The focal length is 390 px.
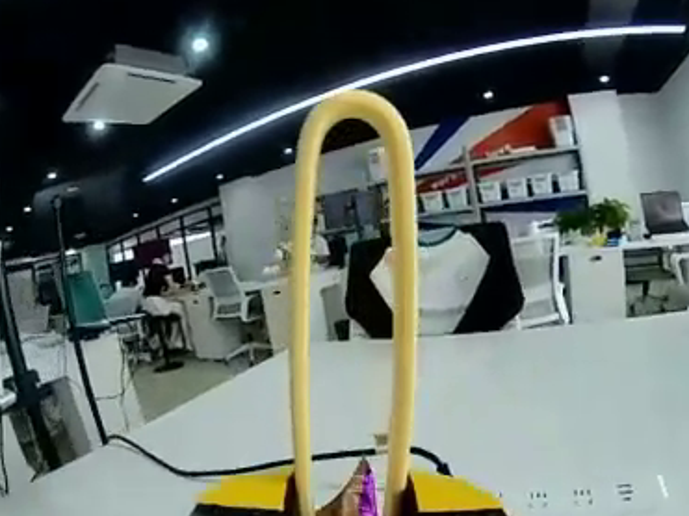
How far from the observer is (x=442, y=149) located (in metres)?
4.98

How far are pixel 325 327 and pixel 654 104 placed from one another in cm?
476.1

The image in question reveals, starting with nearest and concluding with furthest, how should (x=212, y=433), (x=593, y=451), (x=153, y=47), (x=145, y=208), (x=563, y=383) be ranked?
(x=593, y=451), (x=563, y=383), (x=212, y=433), (x=153, y=47), (x=145, y=208)

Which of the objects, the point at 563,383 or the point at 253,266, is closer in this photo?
the point at 563,383

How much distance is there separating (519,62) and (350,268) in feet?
13.11

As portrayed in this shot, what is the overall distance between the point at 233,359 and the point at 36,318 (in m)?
2.07

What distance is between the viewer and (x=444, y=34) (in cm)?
313.5

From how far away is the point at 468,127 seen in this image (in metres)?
4.78

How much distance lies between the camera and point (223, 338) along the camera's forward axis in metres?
3.87

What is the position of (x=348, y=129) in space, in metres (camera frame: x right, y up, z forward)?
(0.046, 1.751, 5.099)

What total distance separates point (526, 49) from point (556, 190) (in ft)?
5.46

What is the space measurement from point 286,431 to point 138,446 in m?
0.23

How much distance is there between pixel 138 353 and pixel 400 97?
15.006ft

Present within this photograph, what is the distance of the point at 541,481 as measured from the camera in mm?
289

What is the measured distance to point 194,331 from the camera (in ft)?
13.05

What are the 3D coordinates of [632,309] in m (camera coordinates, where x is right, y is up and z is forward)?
(2.320, -0.355, 2.513)

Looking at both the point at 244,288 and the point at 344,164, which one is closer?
the point at 244,288

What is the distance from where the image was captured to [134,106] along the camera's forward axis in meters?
2.81

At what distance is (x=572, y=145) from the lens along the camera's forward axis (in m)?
3.91

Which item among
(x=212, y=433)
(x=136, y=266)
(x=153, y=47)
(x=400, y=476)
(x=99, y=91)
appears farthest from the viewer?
(x=136, y=266)

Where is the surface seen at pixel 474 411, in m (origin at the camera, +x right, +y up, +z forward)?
(0.174, -0.202, 0.474)

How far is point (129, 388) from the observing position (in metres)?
1.78

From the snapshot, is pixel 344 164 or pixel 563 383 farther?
pixel 344 164
